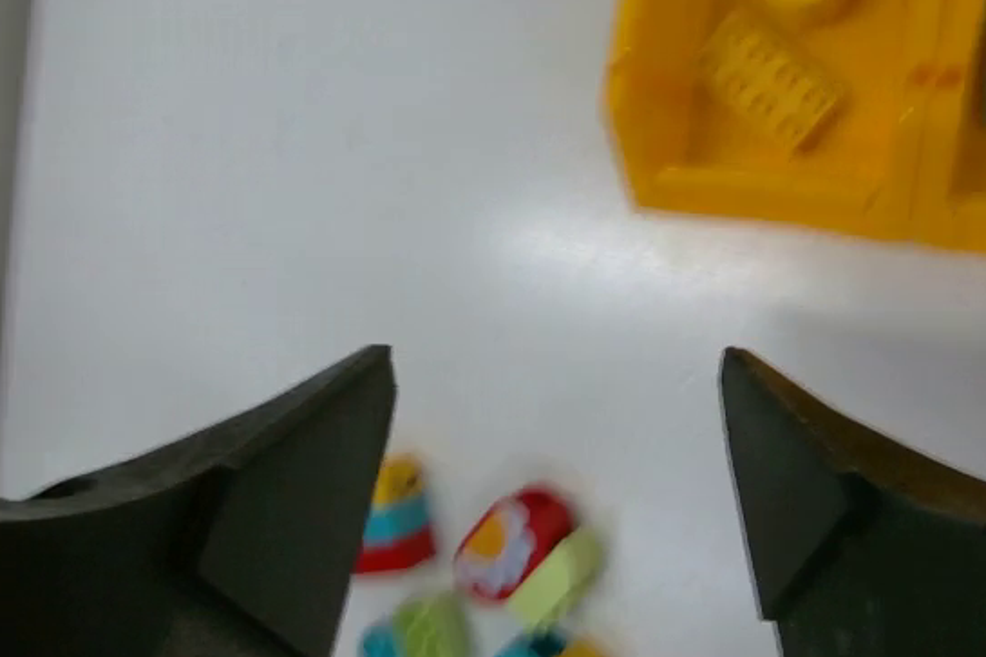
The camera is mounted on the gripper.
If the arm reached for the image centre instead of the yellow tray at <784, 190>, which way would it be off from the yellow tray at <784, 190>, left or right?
left
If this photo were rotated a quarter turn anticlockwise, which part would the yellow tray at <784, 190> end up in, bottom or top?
top
